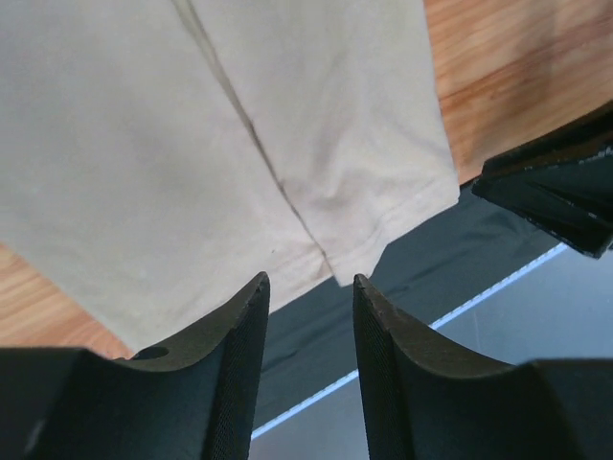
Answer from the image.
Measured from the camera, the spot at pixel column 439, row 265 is 11.4 in away.
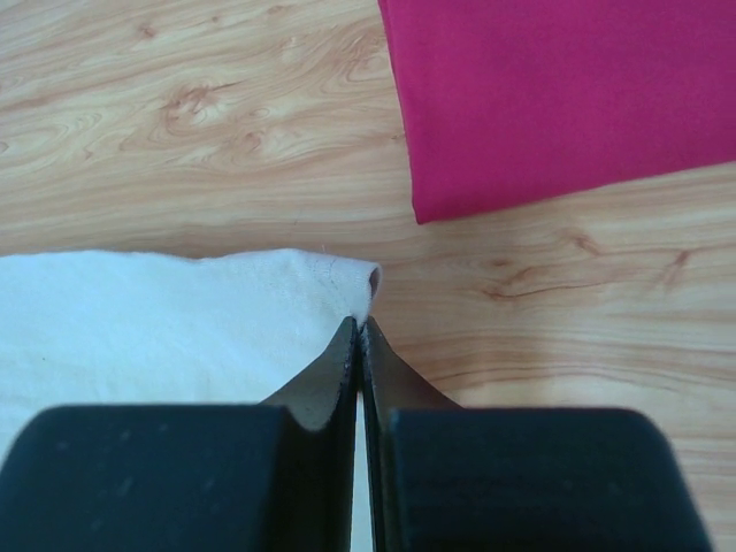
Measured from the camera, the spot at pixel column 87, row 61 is 12.6 in away.
